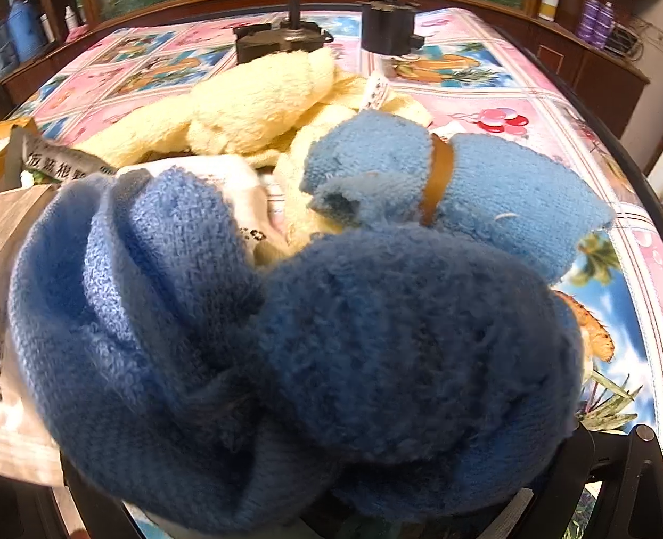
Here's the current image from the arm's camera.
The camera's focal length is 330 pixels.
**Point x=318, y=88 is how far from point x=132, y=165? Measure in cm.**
11.8

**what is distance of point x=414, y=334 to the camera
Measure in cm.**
4.7

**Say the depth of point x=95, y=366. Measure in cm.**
4.4

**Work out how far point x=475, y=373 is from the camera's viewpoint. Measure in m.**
0.047

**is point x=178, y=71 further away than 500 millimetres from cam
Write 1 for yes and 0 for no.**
0

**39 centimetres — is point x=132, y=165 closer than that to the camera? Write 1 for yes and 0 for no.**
1

